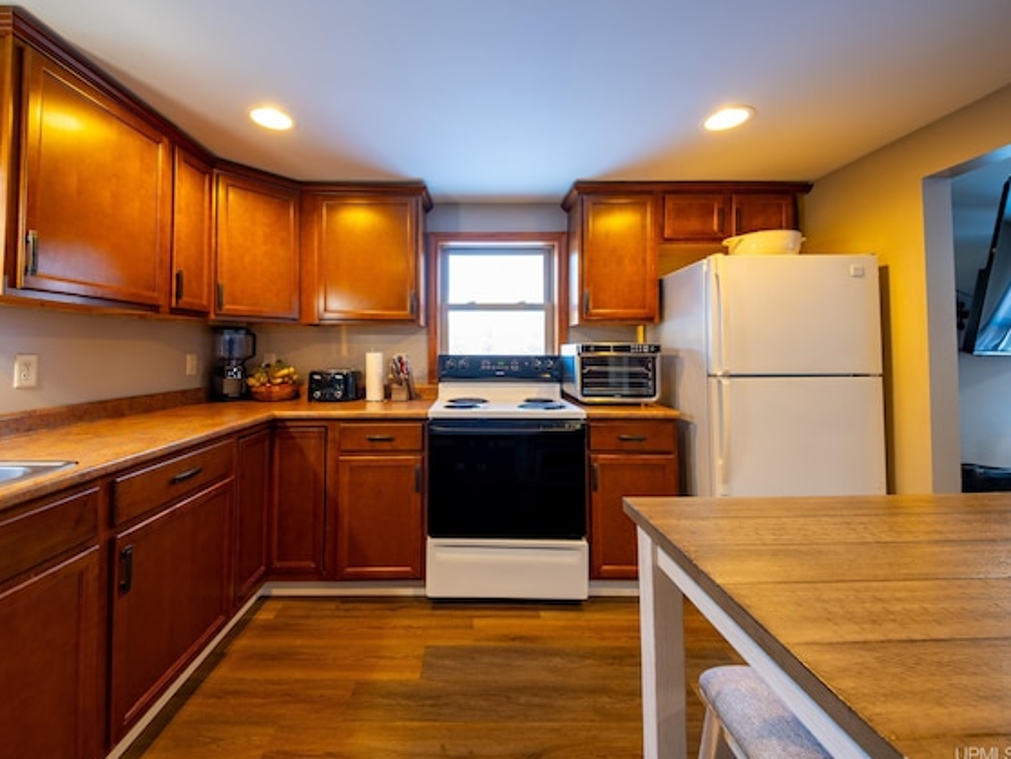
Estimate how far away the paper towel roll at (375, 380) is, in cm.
257.9
